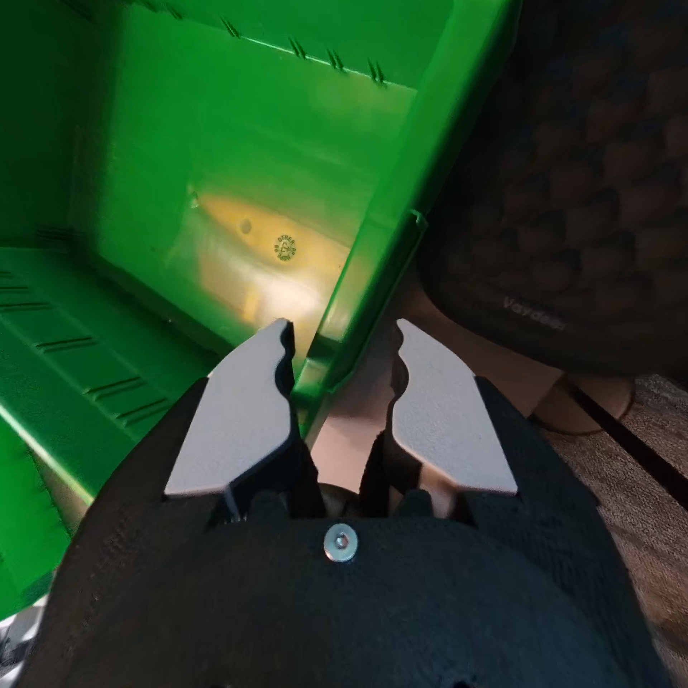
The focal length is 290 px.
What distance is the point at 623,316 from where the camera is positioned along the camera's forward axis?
4.21 inches

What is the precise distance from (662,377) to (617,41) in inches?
36.35

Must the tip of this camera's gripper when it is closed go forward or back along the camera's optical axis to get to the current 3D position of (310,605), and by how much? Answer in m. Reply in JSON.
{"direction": "back", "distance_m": 0.101}

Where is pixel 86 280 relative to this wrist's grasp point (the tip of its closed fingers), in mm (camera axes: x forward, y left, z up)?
(84, 203, 41)

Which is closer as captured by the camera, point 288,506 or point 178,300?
point 288,506

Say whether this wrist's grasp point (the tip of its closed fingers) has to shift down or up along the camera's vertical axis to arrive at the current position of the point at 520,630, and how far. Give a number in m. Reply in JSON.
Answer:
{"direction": "down", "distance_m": 0.050}

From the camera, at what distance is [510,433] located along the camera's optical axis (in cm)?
7.3

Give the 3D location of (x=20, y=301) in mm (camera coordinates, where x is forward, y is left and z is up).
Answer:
(181, 203, 27)

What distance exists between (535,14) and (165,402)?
0.230m

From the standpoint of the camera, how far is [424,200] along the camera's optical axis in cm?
10.5

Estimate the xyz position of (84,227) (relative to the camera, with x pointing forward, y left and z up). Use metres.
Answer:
(0.241, 0.217, 0.098)

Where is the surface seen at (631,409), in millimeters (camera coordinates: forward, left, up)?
(720, -717, -163)

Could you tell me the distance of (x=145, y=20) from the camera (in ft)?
0.602

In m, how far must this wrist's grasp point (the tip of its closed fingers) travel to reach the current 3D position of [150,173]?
0.185

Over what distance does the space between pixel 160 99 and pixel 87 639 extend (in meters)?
0.265

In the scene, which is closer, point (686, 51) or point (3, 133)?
point (686, 51)

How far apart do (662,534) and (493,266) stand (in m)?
1.096

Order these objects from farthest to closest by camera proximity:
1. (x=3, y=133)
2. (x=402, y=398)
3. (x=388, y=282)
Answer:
(x=3, y=133)
(x=388, y=282)
(x=402, y=398)

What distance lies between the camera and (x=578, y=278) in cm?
11.0

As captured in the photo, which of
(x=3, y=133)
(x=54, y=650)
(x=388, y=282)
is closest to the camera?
(x=54, y=650)

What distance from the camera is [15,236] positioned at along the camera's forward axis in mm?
227

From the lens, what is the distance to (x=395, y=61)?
12.3cm

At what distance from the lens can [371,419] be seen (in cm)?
17.4

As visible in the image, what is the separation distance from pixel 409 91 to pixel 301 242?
3.43 inches

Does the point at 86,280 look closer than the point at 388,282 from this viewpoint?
No

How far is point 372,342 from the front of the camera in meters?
0.165

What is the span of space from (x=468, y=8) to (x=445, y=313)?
99 millimetres
